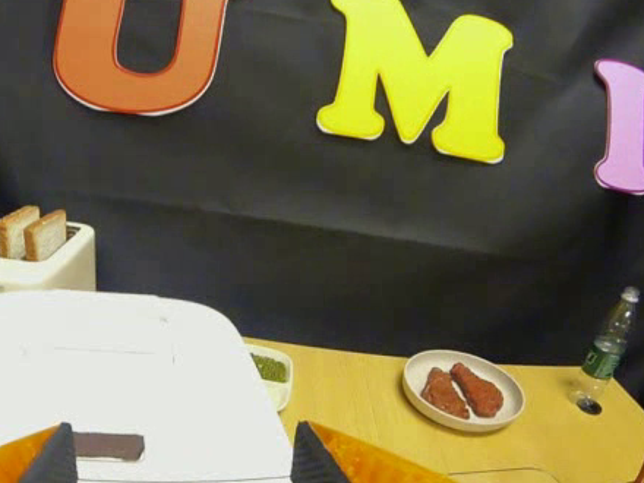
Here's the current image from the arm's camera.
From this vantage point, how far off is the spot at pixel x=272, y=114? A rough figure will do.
about 73 centimetres
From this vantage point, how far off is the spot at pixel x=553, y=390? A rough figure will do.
about 69 centimetres
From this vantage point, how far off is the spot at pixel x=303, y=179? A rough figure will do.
about 77 centimetres
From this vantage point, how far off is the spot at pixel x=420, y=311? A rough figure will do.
about 86 centimetres
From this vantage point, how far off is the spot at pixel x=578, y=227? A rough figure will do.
about 86 centimetres
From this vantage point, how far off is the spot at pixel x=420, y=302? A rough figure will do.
about 85 centimetres
